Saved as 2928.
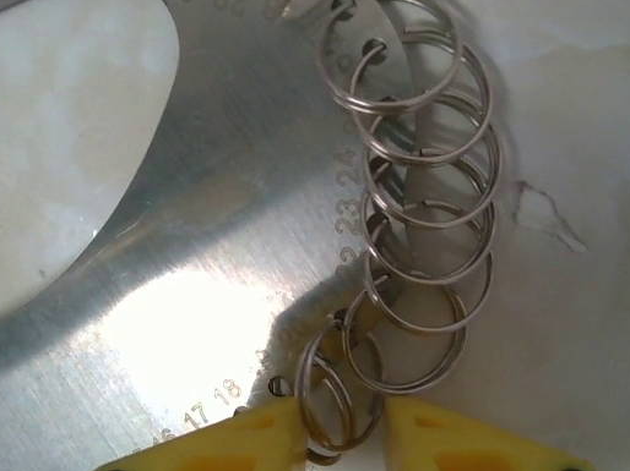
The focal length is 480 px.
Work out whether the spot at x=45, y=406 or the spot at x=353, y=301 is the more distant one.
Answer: spot at x=45, y=406
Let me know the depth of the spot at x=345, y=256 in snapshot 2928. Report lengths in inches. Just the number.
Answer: 3.6
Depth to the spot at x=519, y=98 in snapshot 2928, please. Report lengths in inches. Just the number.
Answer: 3.1
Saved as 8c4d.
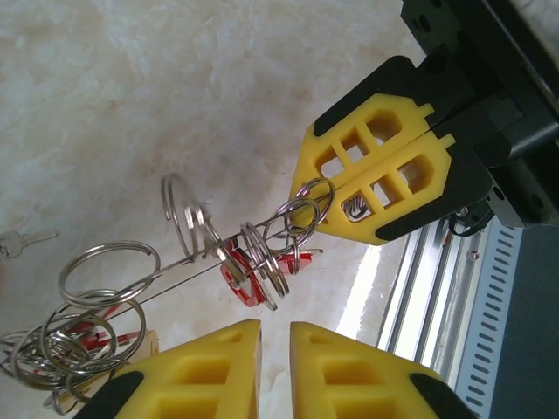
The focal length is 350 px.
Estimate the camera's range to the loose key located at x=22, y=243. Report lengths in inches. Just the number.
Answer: 12.9
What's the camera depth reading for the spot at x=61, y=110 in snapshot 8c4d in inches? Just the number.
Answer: 14.5
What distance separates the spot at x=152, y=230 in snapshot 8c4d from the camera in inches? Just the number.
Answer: 13.6
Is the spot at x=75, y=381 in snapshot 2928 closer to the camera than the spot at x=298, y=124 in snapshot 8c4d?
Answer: Yep.
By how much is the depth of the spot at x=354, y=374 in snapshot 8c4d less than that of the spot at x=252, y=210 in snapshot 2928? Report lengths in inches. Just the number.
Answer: 0.9
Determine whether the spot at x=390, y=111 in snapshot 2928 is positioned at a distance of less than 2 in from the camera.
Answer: Nope.
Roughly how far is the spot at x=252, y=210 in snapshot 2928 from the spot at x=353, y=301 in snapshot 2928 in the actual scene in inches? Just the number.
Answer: 1.0
